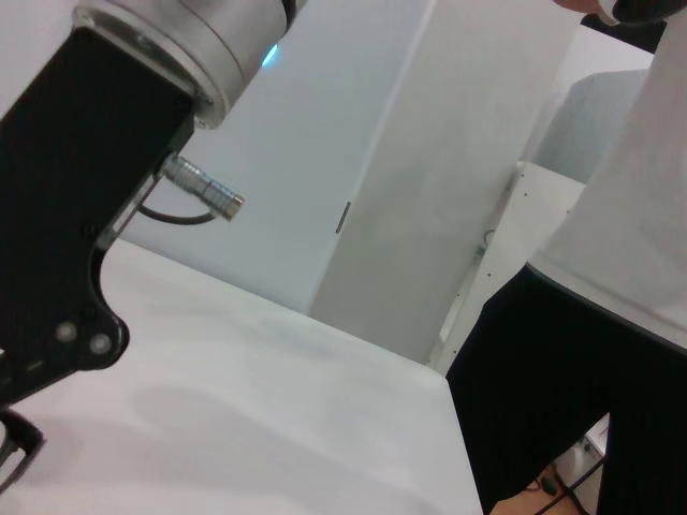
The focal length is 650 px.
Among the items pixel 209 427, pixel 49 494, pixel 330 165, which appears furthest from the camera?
pixel 330 165

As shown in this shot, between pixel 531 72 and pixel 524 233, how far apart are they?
0.41 metres

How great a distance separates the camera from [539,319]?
87.6 centimetres

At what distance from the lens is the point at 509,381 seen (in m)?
0.90

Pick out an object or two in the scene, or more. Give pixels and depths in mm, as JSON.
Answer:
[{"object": "person", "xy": [601, 354], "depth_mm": 830}, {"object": "white cabinet", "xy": [515, 246], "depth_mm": 1724}]

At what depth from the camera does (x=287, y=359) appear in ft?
2.10

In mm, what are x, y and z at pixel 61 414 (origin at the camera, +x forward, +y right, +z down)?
(389, -162, 91)

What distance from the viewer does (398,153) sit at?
1685 mm

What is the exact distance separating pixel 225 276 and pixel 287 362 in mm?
234

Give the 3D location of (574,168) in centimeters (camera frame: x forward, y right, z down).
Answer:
(274.7, 99.1, -38.4)

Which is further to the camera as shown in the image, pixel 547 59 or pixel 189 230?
pixel 547 59

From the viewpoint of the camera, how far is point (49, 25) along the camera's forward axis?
75.0cm

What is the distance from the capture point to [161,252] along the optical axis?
32.62 inches

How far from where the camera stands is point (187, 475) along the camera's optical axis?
377 mm

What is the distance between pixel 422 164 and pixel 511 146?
9.41 inches

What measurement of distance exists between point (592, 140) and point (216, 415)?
2.61 meters

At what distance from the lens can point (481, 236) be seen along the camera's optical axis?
1.78 meters

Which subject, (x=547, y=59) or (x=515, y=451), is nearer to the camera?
(x=515, y=451)
